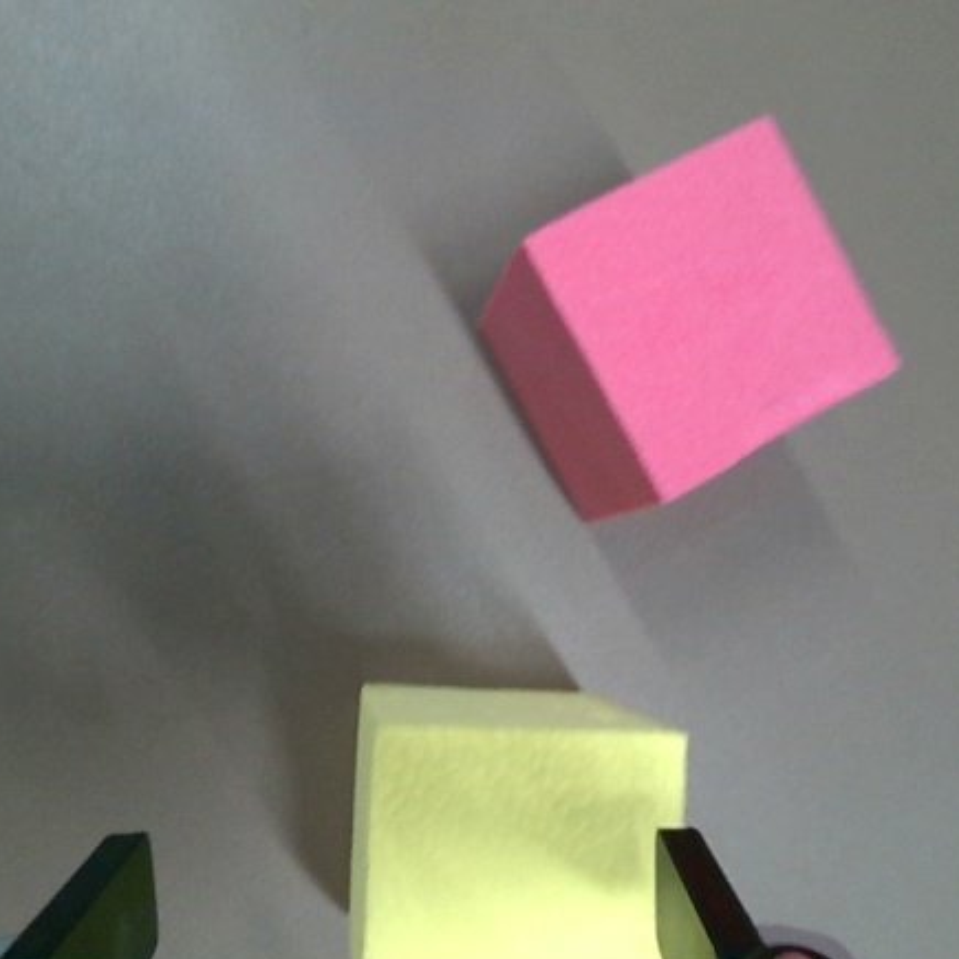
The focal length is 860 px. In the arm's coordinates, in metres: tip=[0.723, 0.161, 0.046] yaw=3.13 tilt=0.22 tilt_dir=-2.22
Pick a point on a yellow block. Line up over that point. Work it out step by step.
Yellow block: pixel (510, 805)
Spot straight below the gripper: (407, 843)
Gap right in the image ≈ 0.018 m
Gap up in the image ≈ 0.009 m
Image right, in the arm's axes = (cos(yaw), sin(yaw)) = (cos(3.13), sin(3.13)) = (-1.000, 0.012)
Image up, in the arm's axes = (-sin(yaw), cos(yaw)) = (-0.012, -1.000)
Move = gap right × image right + gap up × image up = 0.018 × (-1.000, 0.012) + 0.009 × (-0.012, -1.000) = (-0.018, -0.009) m
New position = tip + move = (0.723, 0.161) + (-0.018, -0.009) = (0.705, 0.152) m
Distance to move = √((-0.018)² + (-0.009)²) = 0.02012 m
Lined up already (within 0.02 m)? 0.02012 ≥ 0.02, so no
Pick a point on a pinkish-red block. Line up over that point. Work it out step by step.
Pinkish-red block: pixel (686, 318)
Spot straight below the gripper: (407, 843)
Gap right in the image ≈ 0.056 m
Gap up in the image ≈ 0.101 m
Image right, in the arm's axes = (cos(yaw), sin(yaw)) = (cos(3.13), sin(3.13)) = (-1.000, 0.012)
Image up, in the arm's axes = (-sin(yaw), cos(yaw)) = (-0.012, -1.000)
Move = gap right × image right + gap up × image up = 0.056 × (-1.000, 0.012) + 0.101 × (-0.012, -1.000) = (-0.057, -0.100) m
New position = tip + move = (0.723, 0.161) + (-0.057, -0.100) = (0.666, 0.061) m
Distance to move = √((-0.057)² + (-0.100)²) = 0.115 m
Lined up already (within 0.02 m)? 0.115 ≥ 0.02, so no
